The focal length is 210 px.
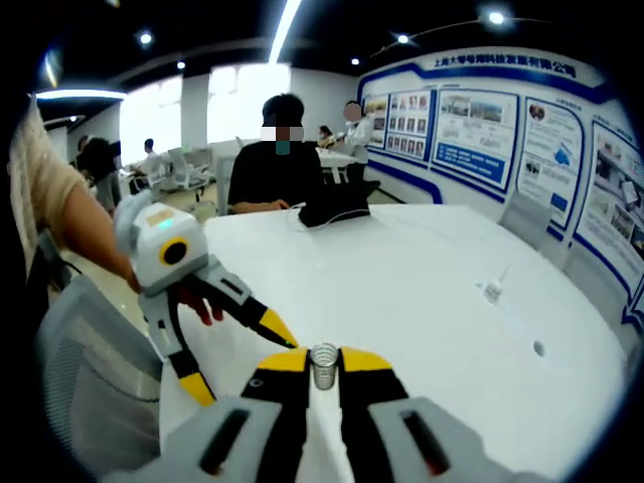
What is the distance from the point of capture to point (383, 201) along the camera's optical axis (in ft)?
10.949

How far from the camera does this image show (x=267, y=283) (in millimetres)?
363

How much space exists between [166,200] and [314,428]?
14.058 ft

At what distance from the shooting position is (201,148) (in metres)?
3.470

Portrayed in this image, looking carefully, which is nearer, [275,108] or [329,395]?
[329,395]

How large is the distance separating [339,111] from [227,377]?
4.917 metres

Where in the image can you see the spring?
[324, 363]

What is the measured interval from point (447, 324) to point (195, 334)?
0.392 meters

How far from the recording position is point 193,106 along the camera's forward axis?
116.47 inches

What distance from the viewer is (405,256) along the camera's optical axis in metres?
0.465

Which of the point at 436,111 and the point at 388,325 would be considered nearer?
the point at 388,325

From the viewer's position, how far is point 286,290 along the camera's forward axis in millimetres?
352

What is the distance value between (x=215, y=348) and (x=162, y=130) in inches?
195.36

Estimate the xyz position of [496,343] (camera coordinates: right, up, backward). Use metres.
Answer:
(0.289, -0.160, -0.243)

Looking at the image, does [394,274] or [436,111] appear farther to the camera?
[436,111]

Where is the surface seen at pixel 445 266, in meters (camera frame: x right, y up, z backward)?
(0.280, -0.040, -0.438)

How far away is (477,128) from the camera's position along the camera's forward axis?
5.195 feet

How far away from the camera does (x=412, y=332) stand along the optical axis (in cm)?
28.2
